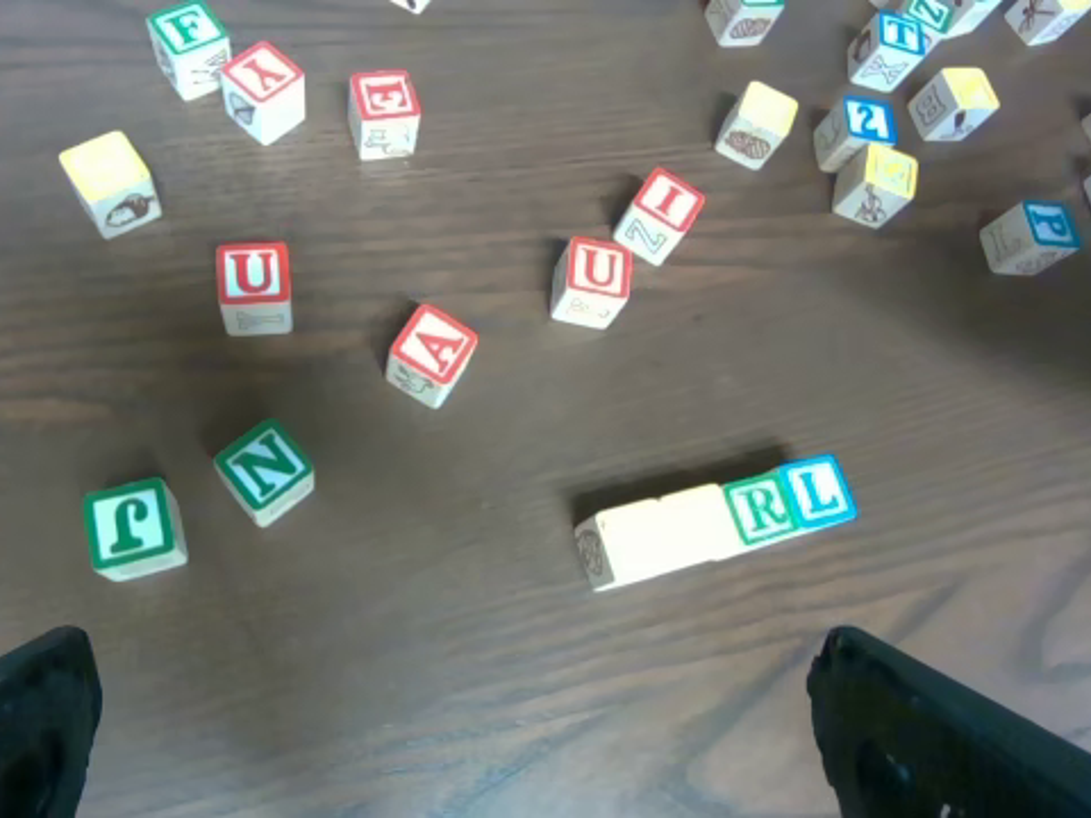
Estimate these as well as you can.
Query: Can you estimate how wide the yellow-topped block @ (103,162) actually is? Round it.
Result: 0.03 metres
Query: How far do you reckon the yellow-topped block @ (103,162) is from the green block @ (264,466)? Round it.
Result: 0.16 metres
